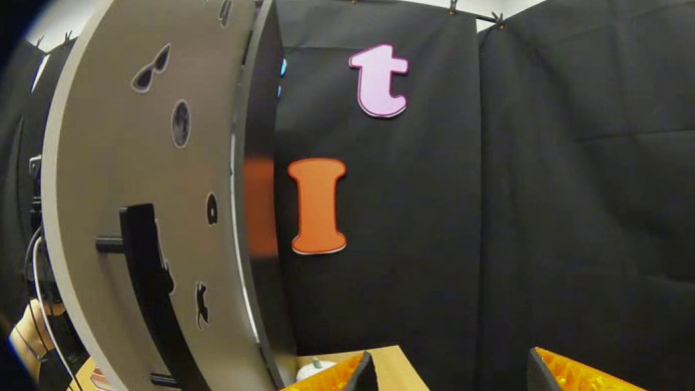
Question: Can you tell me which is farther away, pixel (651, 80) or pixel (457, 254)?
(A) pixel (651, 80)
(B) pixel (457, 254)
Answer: B

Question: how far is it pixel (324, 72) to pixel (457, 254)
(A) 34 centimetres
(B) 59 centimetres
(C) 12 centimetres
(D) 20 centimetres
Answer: A

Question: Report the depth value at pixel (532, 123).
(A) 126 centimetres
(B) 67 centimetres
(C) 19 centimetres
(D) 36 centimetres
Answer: D

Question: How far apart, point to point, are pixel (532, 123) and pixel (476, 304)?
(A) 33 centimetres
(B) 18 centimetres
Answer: A

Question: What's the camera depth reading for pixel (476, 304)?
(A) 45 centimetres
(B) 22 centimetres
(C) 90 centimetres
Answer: A

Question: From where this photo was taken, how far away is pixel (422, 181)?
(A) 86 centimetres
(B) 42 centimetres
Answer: B

